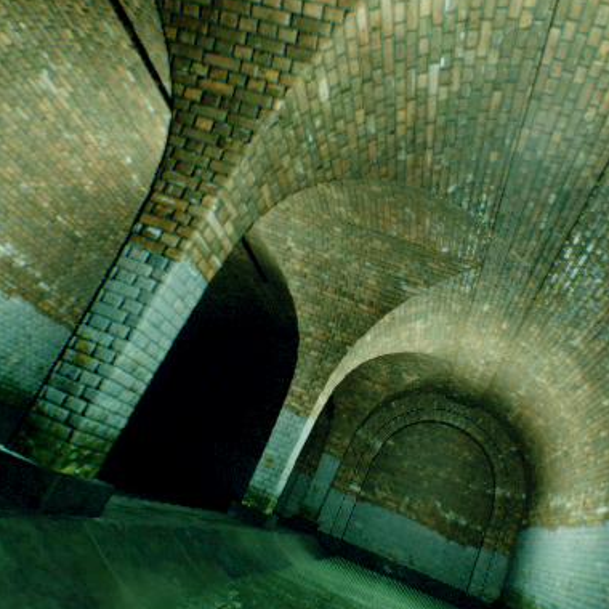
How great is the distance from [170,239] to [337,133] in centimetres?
168

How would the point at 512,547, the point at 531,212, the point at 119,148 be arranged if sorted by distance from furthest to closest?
the point at 512,547, the point at 119,148, the point at 531,212

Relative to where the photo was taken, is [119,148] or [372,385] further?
[372,385]

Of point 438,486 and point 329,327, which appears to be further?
point 438,486

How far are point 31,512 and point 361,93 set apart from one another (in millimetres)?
3723

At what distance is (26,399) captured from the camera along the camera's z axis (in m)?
9.94

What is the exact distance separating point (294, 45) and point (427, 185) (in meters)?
2.14

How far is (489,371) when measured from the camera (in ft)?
31.8

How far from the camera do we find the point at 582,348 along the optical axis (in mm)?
6763

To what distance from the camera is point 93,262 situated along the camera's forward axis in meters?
10.1

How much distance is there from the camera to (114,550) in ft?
11.3

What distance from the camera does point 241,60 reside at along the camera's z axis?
4.10 meters

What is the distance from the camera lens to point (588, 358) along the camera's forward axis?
22.0 ft

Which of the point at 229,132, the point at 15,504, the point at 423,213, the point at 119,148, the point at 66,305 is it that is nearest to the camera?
the point at 15,504

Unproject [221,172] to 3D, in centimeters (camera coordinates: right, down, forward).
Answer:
(-57, -95, 405)

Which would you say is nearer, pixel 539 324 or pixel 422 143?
pixel 422 143

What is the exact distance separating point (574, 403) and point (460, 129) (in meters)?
5.19

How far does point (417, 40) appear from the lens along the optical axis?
4015mm

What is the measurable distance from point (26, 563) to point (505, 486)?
11.3 metres

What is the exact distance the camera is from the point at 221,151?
4.09 meters

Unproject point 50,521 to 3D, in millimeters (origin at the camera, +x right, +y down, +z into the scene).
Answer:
(-1442, 1270, 3091)

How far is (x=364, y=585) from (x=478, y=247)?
7366 millimetres

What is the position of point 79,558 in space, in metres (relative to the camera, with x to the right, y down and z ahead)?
(-1.28, 1.49, 3.05)
